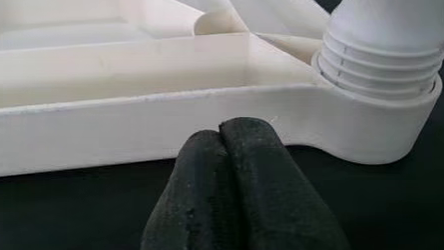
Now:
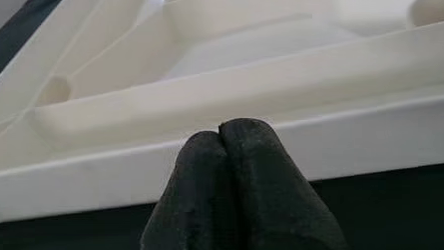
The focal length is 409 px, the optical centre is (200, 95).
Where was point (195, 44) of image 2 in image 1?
[4, 29]
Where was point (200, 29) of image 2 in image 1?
[12, 15]
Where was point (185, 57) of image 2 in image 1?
out of view
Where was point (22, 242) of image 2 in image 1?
out of view
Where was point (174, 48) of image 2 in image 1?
out of view
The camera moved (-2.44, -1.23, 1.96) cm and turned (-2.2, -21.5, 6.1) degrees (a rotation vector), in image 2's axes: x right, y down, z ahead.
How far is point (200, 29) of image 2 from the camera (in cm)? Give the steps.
Match in image 1: (12, 15)
Lens distortion: small
Without the rotation = (12, 15) rotated by (2.2, 21.5, -6.1) degrees = (169, 18)
Shift in x = 169 - 200 = -31 px
Pixels from centre = 169 - 200 = -31 px
Depth = (focal length · move right - pixels from centre · move ahead) / shift = (409 · (-2.44) - (-31) · 1.96) / (-31) = (-997.96 - (-60.76)) / (-31) = -937.2 / (-31) = 30.2 cm
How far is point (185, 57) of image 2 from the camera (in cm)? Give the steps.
Match in image 1: out of view, so can't triangulate
Estimated depth ≈ 27.9 cm
